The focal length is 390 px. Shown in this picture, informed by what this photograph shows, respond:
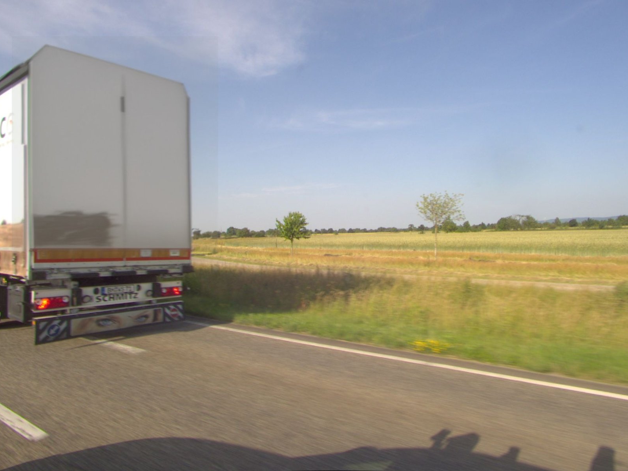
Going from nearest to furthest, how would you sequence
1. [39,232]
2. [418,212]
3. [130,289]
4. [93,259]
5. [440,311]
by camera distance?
[39,232]
[93,259]
[130,289]
[440,311]
[418,212]

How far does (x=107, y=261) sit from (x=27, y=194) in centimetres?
132

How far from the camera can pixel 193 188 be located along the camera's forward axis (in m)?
7.37

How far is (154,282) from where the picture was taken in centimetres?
704

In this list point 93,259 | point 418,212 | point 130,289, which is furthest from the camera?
point 418,212

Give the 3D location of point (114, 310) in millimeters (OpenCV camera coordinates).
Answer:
(-3767, 1366, 7514)

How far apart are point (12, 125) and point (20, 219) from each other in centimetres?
148

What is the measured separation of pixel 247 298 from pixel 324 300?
2853mm

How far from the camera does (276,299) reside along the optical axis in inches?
435

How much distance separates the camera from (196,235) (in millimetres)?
7265

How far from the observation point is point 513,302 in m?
8.13

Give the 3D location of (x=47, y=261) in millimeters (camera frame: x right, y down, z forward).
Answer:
(-3632, 346, 5467)

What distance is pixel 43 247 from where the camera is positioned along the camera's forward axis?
549 centimetres

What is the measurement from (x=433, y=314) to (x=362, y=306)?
211 cm

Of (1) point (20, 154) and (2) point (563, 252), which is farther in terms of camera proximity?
(2) point (563, 252)

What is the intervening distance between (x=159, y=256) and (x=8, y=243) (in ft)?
6.75

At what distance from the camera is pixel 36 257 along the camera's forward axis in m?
5.60

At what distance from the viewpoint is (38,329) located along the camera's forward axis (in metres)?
7.19

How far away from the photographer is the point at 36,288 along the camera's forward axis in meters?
5.69

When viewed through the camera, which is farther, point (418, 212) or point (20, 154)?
point (418, 212)

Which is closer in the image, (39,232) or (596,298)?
(39,232)

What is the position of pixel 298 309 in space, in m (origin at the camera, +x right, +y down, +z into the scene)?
(-0.37, 1.72, 9.30)

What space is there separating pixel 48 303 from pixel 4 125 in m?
2.73
